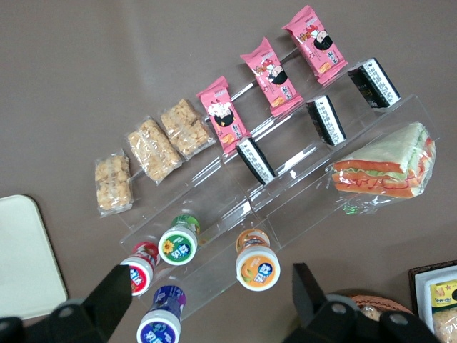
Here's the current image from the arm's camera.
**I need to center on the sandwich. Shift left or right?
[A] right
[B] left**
A

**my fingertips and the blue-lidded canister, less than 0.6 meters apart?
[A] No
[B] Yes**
B

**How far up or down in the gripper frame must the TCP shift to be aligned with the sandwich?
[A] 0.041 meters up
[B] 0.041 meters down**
A

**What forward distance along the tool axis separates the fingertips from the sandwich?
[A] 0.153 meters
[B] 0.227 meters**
A

